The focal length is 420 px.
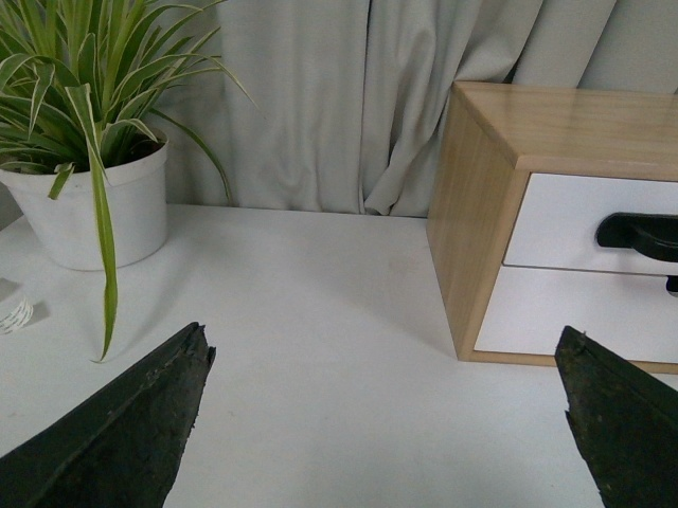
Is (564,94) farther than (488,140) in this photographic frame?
Yes

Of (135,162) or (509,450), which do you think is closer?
(509,450)

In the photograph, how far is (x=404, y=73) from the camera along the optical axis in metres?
0.49

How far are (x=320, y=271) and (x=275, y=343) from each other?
130mm

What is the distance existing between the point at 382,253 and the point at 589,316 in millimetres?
261

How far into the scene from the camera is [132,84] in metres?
0.39

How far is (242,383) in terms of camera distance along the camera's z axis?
0.38 metres

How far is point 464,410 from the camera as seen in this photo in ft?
1.19

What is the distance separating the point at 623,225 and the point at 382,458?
0.821 ft

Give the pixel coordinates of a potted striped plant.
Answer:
(90, 191)

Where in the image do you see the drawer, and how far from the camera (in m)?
[556, 222], 0.312 m

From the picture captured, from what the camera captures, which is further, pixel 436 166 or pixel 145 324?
pixel 436 166

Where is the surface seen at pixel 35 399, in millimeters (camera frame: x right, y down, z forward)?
(-253, 117, 349)

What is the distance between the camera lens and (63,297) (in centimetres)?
45.2

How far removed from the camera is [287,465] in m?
0.32

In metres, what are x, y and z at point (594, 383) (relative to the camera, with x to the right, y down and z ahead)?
(0.052, 0.025, 0.085)

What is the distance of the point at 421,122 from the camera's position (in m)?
0.53

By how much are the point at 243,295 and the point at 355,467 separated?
0.23 meters

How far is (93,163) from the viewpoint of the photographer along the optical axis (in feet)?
1.04
